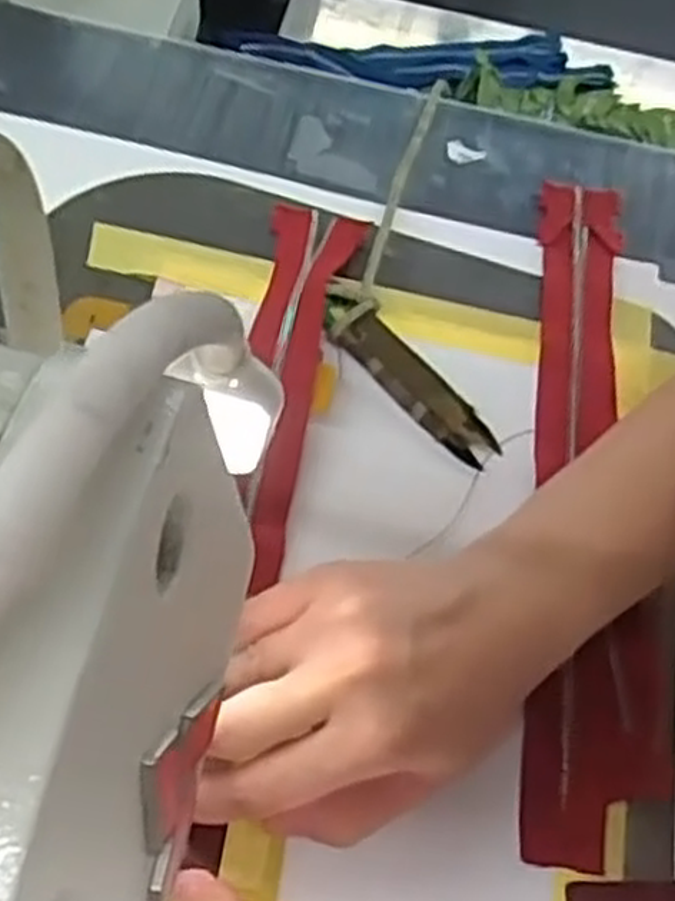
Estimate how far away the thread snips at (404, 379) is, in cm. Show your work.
Edge pixels: (329, 299), (490, 460)
Actual size ≈ 9.7 cm
Size in pixels = sqrt((490 - 329)^2 + (460 - 299)^2) = 228 px
Focal length ≈ 1030 px
Distance from the camera = focal length * actual size / size in pixels = 1030 * 9.7 / 228 = 43.8 cm
